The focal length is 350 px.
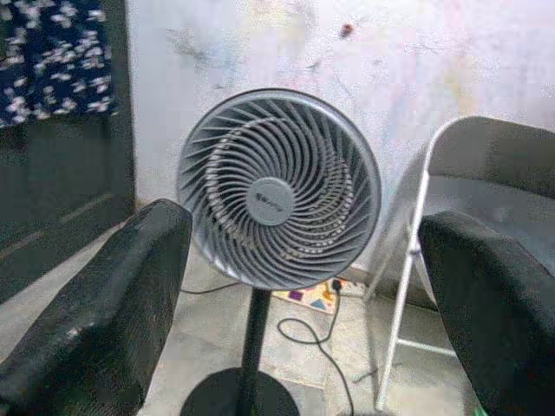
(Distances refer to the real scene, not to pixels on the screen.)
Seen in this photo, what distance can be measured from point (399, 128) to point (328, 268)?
72.7cm

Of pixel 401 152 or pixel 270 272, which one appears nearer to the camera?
pixel 270 272

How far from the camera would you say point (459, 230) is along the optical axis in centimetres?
8.4

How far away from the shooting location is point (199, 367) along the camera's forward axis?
892 millimetres

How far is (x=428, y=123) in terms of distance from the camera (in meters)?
1.002

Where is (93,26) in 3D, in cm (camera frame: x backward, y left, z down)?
(-91.6, 48.0, -46.6)

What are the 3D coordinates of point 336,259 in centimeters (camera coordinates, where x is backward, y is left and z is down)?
(-43.5, -7.2, 6.8)

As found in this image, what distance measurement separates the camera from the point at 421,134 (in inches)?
40.18

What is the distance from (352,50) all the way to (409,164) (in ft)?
1.218

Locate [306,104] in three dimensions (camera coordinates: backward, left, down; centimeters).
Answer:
(-39.5, -3.3, -11.3)

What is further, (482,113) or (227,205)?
(482,113)

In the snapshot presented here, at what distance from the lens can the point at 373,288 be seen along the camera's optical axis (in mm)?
1166

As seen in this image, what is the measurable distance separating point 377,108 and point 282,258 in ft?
2.394

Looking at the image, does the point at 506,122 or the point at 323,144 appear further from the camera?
the point at 506,122

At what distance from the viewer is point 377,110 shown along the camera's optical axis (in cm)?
102.8

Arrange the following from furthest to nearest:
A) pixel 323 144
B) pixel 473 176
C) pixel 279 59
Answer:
pixel 279 59
pixel 473 176
pixel 323 144

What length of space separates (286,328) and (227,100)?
802 mm

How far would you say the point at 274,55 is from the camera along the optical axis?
1049mm

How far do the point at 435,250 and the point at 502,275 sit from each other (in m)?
0.026

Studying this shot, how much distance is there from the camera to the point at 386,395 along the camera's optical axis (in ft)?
2.939

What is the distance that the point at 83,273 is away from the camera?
6.3 centimetres

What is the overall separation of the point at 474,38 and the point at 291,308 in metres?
0.906

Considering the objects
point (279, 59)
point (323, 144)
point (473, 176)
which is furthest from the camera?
point (279, 59)
